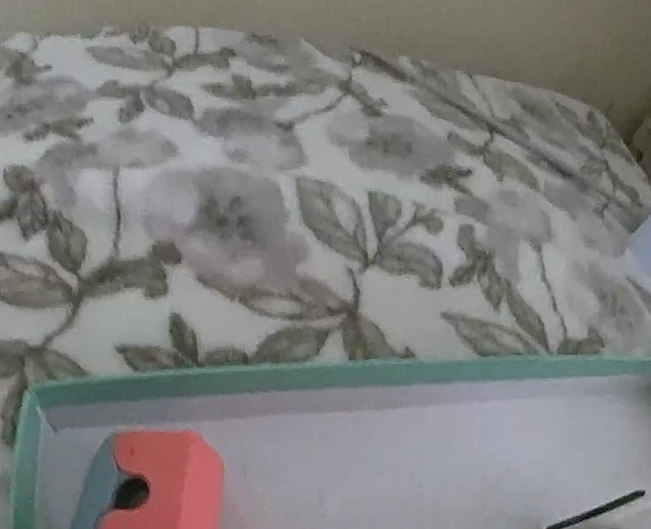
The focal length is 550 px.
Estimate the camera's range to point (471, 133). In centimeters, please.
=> 35.2 cm
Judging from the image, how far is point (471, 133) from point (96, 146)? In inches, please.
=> 9.1 in
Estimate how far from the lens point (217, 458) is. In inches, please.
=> 5.9 in
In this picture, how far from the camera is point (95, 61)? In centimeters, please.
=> 31.6 cm
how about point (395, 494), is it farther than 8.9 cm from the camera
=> Yes
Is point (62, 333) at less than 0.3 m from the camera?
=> Yes
